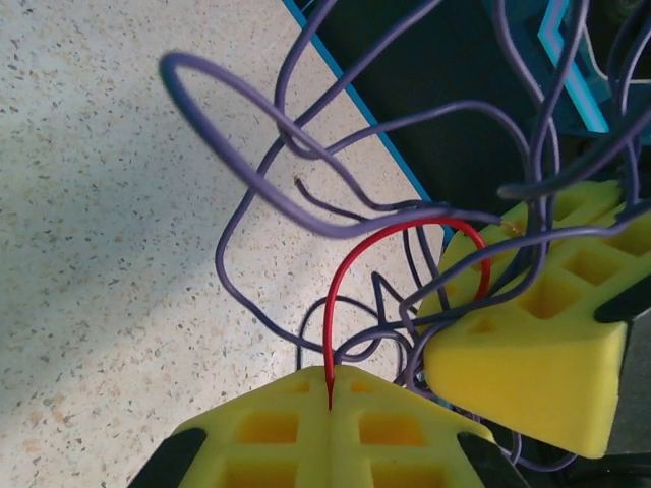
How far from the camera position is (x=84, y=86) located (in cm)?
21.0

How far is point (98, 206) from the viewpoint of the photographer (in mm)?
189

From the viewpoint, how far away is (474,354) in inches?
3.26

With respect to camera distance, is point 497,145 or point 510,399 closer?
point 510,399

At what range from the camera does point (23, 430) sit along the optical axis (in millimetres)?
136

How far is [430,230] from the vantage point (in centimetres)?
49.6

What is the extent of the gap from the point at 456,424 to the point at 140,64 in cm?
27.0

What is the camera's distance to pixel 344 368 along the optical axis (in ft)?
0.290

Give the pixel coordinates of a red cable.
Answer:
(328,346)

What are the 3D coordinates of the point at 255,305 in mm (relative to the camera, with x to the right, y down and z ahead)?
(-41, 37, 235)

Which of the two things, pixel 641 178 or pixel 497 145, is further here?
pixel 497 145

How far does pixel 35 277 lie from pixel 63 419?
0.186 ft

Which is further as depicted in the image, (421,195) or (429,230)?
(421,195)

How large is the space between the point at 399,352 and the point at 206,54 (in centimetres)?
28.2

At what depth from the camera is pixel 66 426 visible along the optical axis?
14.5cm

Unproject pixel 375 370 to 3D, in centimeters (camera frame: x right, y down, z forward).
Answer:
(3.8, 9.5, 29.4)

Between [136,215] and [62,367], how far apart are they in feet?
0.266

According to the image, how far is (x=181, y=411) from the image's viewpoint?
0.179 meters
